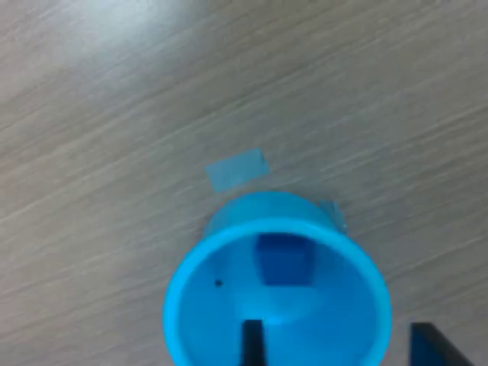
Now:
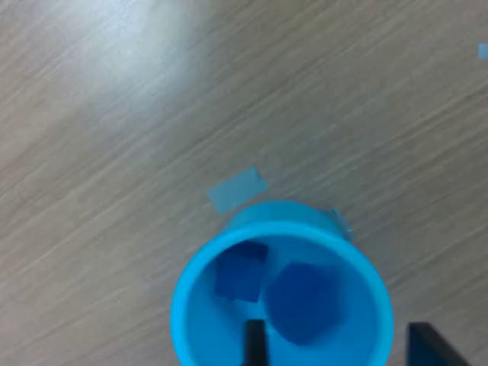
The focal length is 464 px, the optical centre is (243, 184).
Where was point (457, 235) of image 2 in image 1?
[449, 245]
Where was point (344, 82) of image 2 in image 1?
[365, 74]
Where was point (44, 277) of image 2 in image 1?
[21, 232]
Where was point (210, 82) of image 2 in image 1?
[226, 53]
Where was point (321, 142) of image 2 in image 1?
[331, 133]
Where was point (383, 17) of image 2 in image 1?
[417, 13]
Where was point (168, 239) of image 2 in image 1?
[159, 210]
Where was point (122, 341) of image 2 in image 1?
[95, 307]
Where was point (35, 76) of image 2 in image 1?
[38, 17]
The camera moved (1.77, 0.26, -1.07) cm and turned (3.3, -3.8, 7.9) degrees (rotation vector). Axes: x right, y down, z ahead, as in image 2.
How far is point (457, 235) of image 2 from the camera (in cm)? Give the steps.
In image 1: (449, 245)
Lens distortion: small
With the camera's turn undone = (449, 245) rotated by (-3.3, 3.8, -7.9) degrees = (497, 242)
Disparity in x = 497 - 457 = 40 px
Pixels from centre = 497 - 243 = 254 px
Depth = (focal length · move right - pixels from centre · move ahead) / disparity = (464 · 1.77 - 254 · (-1.07)) / 40 = (821.28 - (-271.78)) / 40 = 1093.06 / 40 = 27.3 cm
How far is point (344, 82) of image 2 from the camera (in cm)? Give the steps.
In image 1: (365, 74)
Lens distortion: small
With the camera's turn undone = (365, 74) rotated by (-3.3, 3.8, -7.9) degrees = (382, 82)
Disparity in x = 382 - 344 = 38 px
Pixels from centre = 382 - 243 = 139 px
Depth = (focal length · move right - pixels from centre · move ahead) / disparity = (464 · 1.77 - 139 · (-1.07)) / 38 = (821.28 - (-148.73)) / 38 = 970.01 / 38 = 25.5 cm
